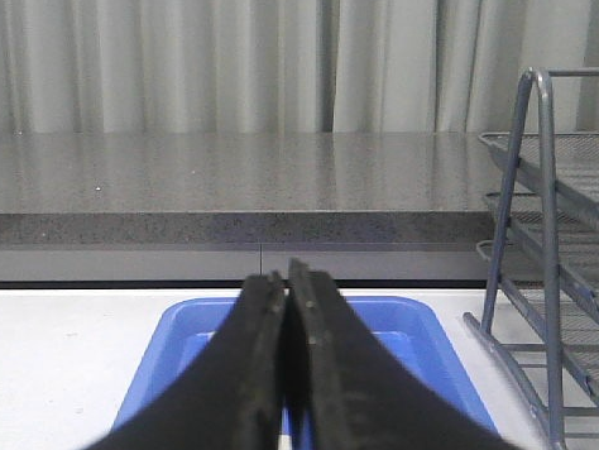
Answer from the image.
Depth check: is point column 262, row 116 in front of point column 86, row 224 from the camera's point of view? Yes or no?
no
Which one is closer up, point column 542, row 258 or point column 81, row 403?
point column 542, row 258
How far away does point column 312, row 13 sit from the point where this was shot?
1.225 m
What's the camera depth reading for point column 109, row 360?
0.595 m
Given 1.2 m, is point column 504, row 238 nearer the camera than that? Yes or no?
yes
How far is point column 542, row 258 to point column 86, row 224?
0.506 m
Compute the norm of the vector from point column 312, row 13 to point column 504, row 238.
0.806 m
